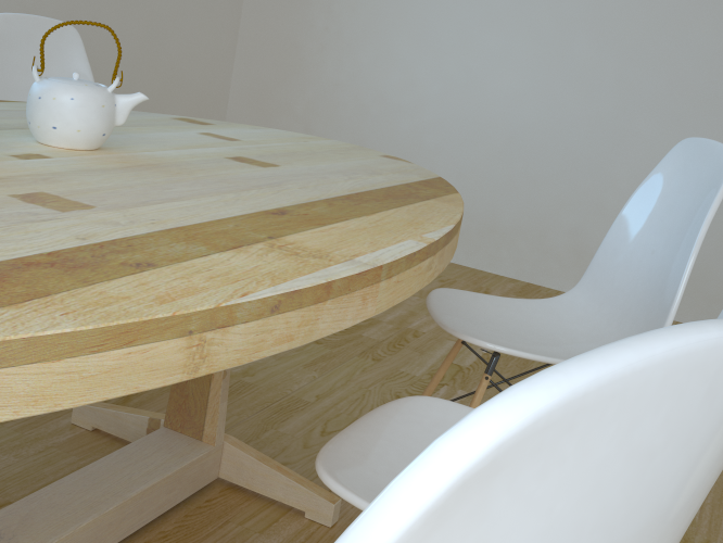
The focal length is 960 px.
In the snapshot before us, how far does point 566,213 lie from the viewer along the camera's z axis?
4.44 metres

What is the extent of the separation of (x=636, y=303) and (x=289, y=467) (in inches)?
33.8

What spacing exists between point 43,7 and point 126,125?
1950 millimetres

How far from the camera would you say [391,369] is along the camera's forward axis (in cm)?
302

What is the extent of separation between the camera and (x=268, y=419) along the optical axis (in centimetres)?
248

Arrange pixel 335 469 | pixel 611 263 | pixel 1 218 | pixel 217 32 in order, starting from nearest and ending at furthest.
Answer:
pixel 1 218, pixel 335 469, pixel 611 263, pixel 217 32

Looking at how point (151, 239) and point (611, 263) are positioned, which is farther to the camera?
point (611, 263)

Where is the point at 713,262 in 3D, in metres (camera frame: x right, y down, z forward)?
(1.52, -0.04, 4.22)

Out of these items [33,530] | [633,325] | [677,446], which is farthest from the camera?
[633,325]

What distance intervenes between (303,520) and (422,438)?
2.47 feet

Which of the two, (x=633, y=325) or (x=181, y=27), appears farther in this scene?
(x=181, y=27)

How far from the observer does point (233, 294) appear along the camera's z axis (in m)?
0.91

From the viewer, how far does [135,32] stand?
4.17 meters

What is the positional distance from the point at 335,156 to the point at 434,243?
0.75 metres

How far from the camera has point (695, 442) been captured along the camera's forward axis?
376 mm

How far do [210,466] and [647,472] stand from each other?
1.79m

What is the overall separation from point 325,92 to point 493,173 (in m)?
0.96

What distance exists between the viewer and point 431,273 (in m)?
1.37

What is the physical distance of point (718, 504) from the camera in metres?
2.49

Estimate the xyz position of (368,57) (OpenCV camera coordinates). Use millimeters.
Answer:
(36, -1062, 4697)

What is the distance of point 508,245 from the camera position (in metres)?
4.57

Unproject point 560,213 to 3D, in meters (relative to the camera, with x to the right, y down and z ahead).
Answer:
(0.91, -0.27, 4.45)

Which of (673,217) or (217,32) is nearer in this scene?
(673,217)
